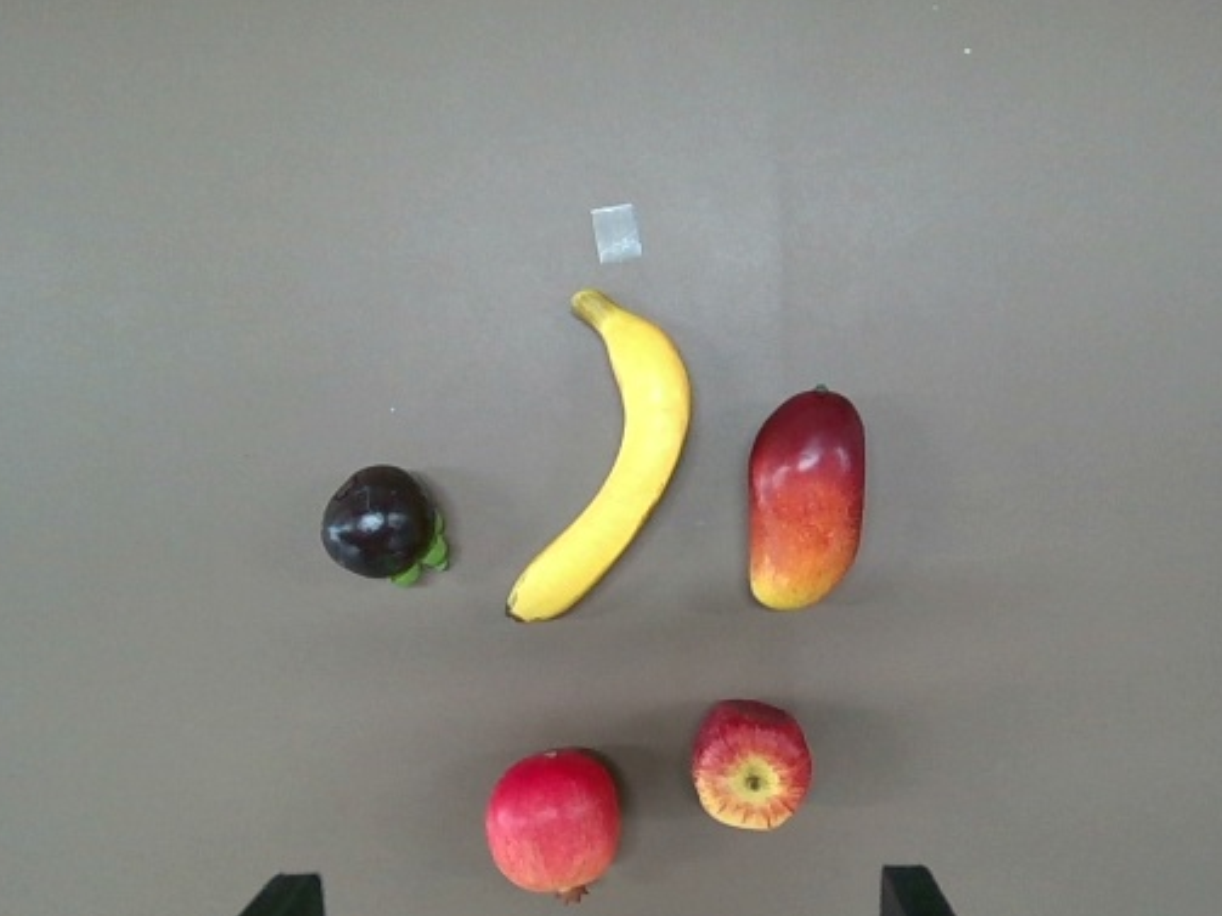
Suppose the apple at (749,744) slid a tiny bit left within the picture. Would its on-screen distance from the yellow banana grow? No.
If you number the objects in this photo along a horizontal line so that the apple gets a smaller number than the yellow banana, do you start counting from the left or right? Right.
